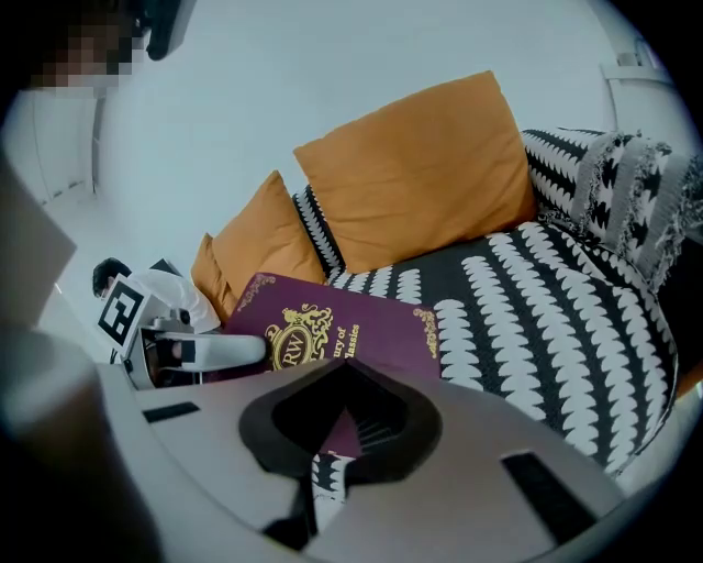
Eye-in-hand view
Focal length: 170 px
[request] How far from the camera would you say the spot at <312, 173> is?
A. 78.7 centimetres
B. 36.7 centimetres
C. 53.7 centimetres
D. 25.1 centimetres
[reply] B
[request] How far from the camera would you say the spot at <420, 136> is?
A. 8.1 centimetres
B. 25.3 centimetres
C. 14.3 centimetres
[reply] B
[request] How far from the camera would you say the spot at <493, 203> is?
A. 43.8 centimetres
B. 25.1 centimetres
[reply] B
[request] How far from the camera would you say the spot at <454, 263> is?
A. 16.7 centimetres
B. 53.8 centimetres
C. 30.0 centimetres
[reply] C
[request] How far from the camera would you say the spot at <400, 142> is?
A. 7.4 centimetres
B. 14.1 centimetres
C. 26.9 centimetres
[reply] C
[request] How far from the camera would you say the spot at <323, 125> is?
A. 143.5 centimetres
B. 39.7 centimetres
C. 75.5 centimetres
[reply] B
